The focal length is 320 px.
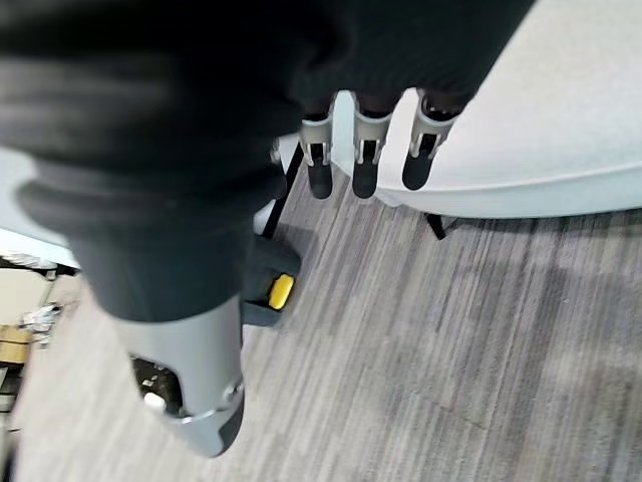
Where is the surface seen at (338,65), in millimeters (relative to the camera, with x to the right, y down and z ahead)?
(6, -34, 57)

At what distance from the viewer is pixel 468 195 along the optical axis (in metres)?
0.45

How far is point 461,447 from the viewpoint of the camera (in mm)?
604

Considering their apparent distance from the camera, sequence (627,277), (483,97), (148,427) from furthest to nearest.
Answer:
(148,427) > (627,277) > (483,97)

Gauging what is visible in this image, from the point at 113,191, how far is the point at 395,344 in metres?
0.80

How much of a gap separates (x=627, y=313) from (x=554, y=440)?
239 millimetres

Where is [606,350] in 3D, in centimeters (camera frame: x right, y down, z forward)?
(48.6, 15.5, 51.0)

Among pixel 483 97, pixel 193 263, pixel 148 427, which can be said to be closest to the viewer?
pixel 193 263

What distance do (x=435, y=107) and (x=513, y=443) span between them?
66.7cm

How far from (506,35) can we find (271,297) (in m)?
1.05

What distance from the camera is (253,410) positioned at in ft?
3.38

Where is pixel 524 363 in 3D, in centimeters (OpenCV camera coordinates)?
(39.8, 19.8, 58.3)

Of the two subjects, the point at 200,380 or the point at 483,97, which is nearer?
the point at 200,380

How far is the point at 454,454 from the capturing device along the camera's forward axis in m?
0.61

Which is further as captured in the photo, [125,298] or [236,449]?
[236,449]

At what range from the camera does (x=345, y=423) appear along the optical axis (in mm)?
789

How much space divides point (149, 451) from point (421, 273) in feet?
4.59

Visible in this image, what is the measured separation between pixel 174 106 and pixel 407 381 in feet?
2.56

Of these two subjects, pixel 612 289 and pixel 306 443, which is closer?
pixel 612 289

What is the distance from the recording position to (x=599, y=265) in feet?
1.82

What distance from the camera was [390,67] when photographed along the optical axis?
2.37 inches

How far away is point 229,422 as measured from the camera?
0.266ft

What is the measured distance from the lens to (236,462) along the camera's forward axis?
1002mm
